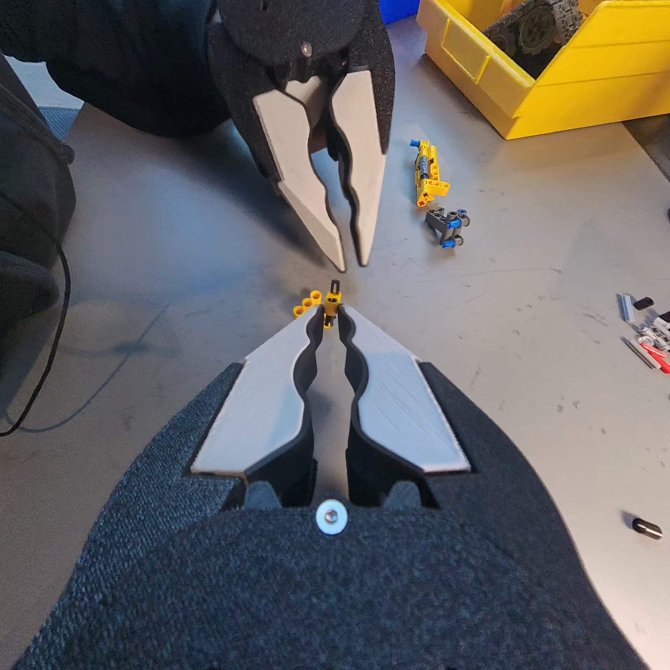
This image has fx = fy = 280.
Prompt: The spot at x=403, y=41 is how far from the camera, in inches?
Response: The camera is 14.6 in from the spot at x=403, y=41.

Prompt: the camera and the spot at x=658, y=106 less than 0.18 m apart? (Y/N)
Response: N

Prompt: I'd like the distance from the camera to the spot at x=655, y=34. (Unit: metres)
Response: Close to 0.237 m.

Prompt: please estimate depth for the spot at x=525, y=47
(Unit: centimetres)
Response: Roughly 29.4 cm from the viewpoint.

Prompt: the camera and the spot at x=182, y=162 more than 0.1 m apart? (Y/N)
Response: Y

